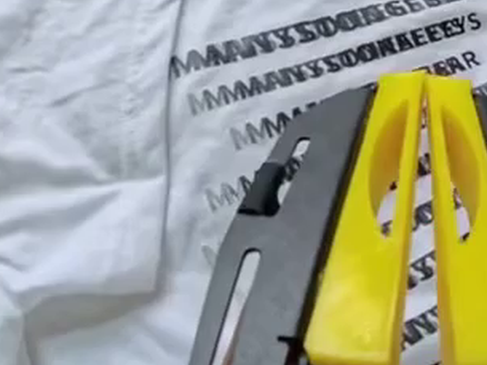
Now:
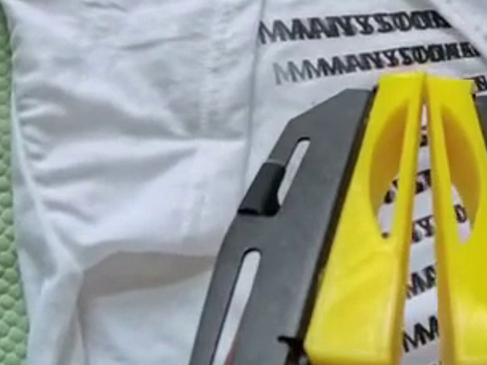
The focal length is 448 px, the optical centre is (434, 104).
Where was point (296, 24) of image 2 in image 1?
[210, 51]
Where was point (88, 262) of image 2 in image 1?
[26, 307]
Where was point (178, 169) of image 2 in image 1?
[102, 213]
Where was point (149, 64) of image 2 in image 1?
[70, 116]
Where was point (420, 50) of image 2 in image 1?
[348, 53]
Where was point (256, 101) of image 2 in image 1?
[173, 135]
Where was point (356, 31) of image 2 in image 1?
[276, 45]
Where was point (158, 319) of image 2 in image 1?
[99, 357]
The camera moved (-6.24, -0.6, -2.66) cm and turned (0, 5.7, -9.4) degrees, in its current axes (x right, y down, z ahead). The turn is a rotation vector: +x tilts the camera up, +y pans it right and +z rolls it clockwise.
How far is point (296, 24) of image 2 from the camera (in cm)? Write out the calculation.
Match in image 1: (210, 51)
Lens distortion: too large to triangulate
Depth by eye ~ 24.5 cm
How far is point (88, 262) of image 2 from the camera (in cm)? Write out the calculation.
Match in image 1: (26, 307)
Lens distortion: too large to triangulate
Depth by eye ~ 13.9 cm
